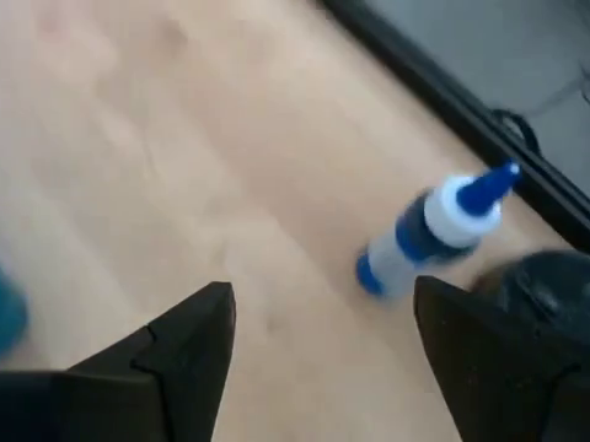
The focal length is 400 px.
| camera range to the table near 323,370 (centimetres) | 22 |
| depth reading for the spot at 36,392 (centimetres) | 3 |
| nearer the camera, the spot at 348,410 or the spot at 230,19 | spot at 348,410 |
